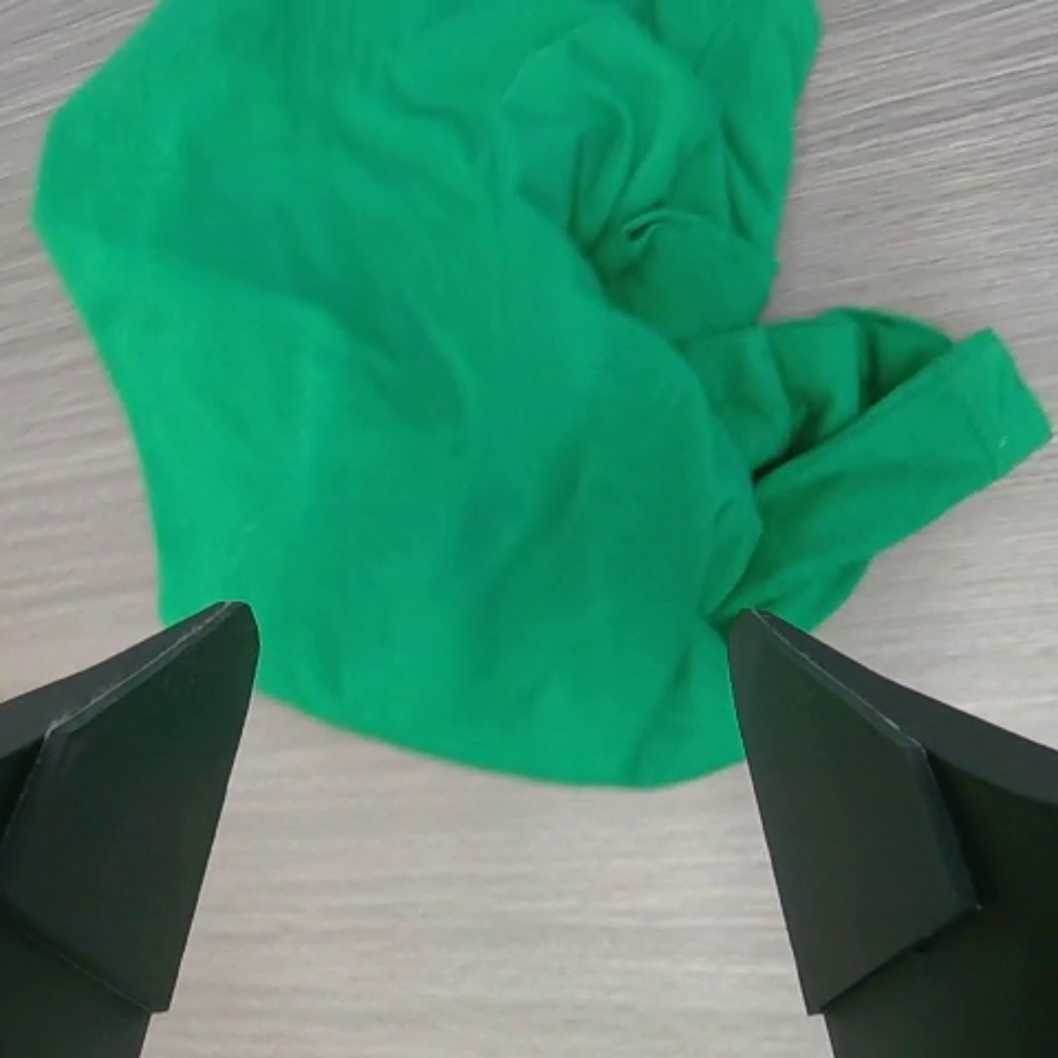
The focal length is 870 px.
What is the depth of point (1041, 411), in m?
0.27
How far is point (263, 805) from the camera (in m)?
0.35
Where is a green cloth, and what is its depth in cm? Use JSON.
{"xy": [417, 265], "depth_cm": 33.3}
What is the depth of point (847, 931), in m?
0.10
